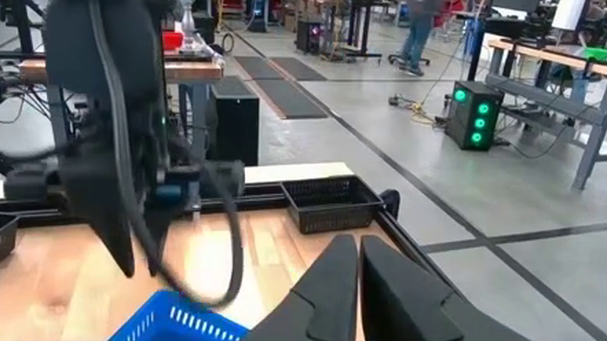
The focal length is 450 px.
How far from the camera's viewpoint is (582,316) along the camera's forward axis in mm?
1880

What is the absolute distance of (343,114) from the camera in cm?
439.0

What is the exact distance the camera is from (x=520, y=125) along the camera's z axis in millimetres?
4163

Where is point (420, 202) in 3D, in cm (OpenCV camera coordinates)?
(73.7, 20.4, 278.0)

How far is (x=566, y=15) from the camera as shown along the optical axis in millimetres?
3301

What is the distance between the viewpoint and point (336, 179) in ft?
2.802

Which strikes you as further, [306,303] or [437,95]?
[437,95]

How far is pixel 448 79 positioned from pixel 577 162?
233.2 cm

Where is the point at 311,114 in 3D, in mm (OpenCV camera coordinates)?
(79, -526, 4226)

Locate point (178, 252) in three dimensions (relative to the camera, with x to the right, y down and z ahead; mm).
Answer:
(-190, 124, 673)

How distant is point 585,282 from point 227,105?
205.8 centimetres

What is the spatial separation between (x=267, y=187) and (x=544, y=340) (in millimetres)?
1508

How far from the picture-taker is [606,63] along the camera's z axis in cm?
302.8

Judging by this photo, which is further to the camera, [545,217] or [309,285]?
[545,217]

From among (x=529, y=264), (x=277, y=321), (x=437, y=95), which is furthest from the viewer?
(x=437, y=95)

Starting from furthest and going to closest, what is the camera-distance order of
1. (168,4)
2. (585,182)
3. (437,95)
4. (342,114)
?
(437,95) > (342,114) > (585,182) > (168,4)

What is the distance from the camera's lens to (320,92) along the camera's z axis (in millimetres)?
5029

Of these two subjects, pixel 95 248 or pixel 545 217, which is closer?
pixel 95 248

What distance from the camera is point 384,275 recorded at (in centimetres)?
8.1

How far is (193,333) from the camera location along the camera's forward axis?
1.446ft

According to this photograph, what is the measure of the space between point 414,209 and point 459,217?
0.264 meters

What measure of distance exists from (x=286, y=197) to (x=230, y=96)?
184.4 cm

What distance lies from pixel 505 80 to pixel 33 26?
11.196 feet
